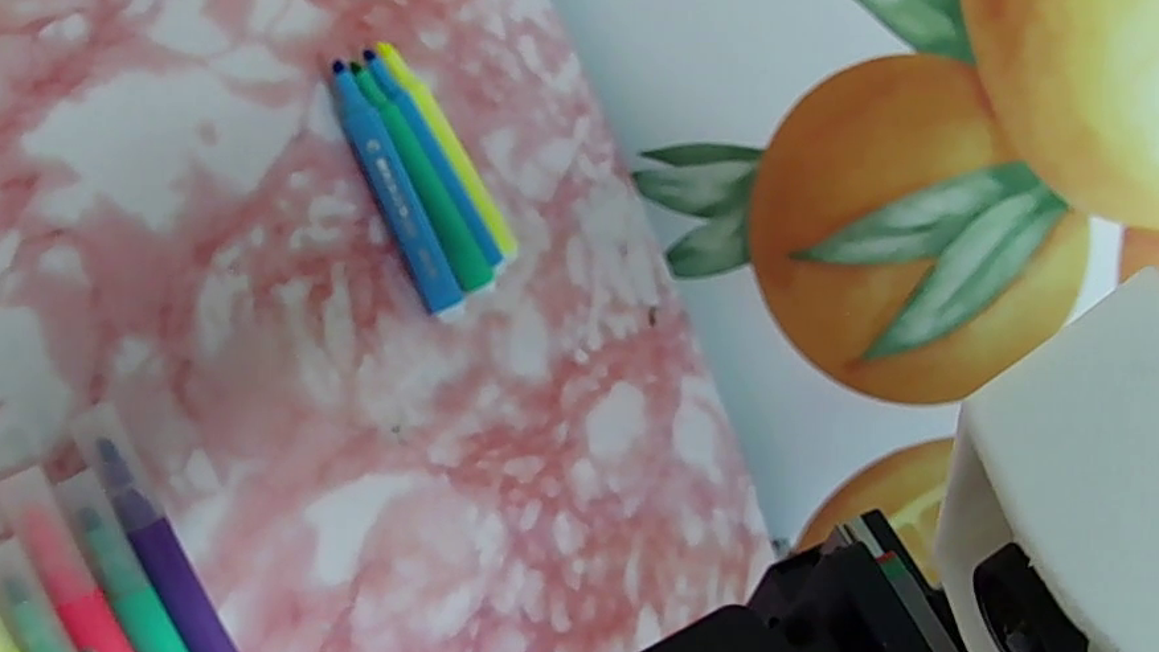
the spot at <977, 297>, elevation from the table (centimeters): 21
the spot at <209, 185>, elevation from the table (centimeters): 0
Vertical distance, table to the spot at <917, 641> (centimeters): 20
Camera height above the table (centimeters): 22
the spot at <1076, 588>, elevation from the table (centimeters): 22
